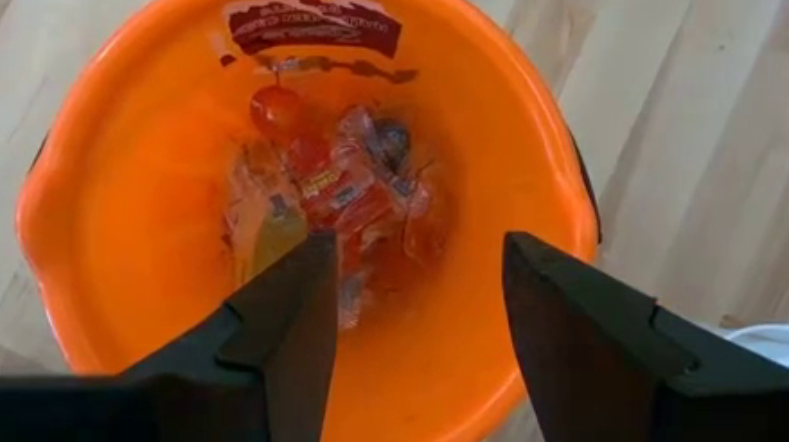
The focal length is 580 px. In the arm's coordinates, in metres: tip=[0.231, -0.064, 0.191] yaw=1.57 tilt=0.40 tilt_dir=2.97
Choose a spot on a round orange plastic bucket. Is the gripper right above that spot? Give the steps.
Round orange plastic bucket: at (398, 47)
Where the gripper would land: (371, 214)
Error right in the picture ≈ 0.007 m
Error up in the picture ≈ 0.064 m
Picture right, in the arm's axes = (cos(yaw), sin(yaw)) = (cos(1.57), sin(1.57)) = (0.001, 1.000)
Picture up, in the arm's axes = (-sin(yaw), cos(yaw)) = (-1.000, 0.001)
Move = error right * picture right + error up * picture up = 0.007 * (0.001, 1.000) + 0.064 * (-1.000, 0.001) = (-0.064, 0.007) m
Goal = tip + move = (0.231, -0.064) + (-0.064, 0.007) = (0.167, -0.057) m
Distance to move = sqrt((-0.064)^2 + 0.007^2) = 0.064 m
Lined up (within 0.02 m)? 0.064 >= 0.02, so no
